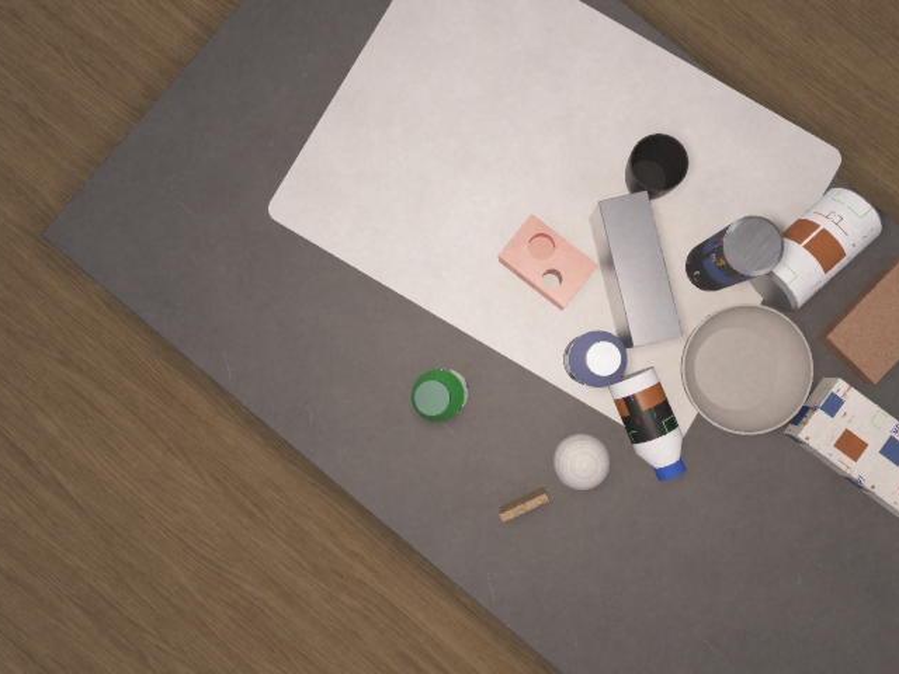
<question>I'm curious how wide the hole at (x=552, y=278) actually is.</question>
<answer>~0.02 m</answer>
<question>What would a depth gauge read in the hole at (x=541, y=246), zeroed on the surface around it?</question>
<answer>~0.02 m</answer>
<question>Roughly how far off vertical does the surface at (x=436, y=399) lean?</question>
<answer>~90 deg</answer>
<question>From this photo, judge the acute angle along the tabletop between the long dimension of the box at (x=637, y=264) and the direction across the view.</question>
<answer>~77 deg</answer>
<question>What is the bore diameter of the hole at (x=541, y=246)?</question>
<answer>~0.03 m</answer>
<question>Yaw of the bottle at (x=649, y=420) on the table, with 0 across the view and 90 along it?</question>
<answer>~68 deg</answer>
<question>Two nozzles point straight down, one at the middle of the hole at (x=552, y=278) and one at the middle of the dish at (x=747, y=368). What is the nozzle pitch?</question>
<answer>~0.21 m</answer>
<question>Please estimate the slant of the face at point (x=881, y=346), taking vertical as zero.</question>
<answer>~90 deg</answer>
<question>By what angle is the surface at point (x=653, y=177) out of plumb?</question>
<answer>~90 deg</answer>
